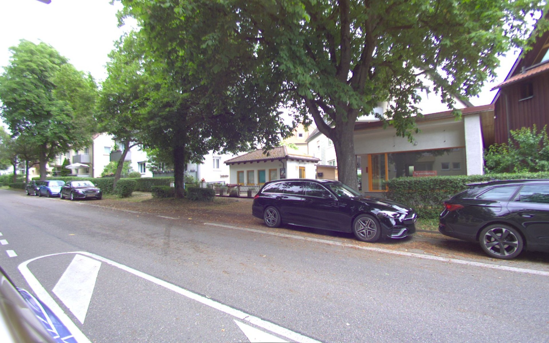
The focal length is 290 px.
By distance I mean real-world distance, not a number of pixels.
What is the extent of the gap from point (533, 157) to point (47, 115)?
4109 centimetres

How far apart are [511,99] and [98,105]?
65.1 ft

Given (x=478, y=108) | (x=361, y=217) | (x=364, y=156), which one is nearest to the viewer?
(x=361, y=217)

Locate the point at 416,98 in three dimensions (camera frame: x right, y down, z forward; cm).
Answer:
(478, -228, 933)

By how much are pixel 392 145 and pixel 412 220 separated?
27.4ft

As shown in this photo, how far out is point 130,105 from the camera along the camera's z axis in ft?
45.2

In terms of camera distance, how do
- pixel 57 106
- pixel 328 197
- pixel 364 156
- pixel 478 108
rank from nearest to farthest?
pixel 328 197 < pixel 478 108 < pixel 364 156 < pixel 57 106

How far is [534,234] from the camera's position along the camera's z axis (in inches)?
197

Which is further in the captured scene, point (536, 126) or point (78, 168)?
point (78, 168)

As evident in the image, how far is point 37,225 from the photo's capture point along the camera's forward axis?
30.1 feet

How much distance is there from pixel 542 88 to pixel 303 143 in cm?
3724

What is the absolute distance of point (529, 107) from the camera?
1284 cm

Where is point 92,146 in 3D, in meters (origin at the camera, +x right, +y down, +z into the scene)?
(-26.68, -3.54, 42.87)

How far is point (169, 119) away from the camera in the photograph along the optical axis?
13.8m

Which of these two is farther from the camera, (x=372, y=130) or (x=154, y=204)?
(x=154, y=204)

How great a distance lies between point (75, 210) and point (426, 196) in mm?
14872

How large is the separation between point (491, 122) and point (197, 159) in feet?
52.7

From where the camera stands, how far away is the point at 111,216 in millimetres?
11401

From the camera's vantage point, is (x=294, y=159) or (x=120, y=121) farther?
(x=294, y=159)

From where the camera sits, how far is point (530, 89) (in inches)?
519

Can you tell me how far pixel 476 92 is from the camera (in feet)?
23.0

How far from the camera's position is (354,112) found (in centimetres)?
983

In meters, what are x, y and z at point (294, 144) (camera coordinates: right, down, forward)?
(4.17, -4.33, 48.74)
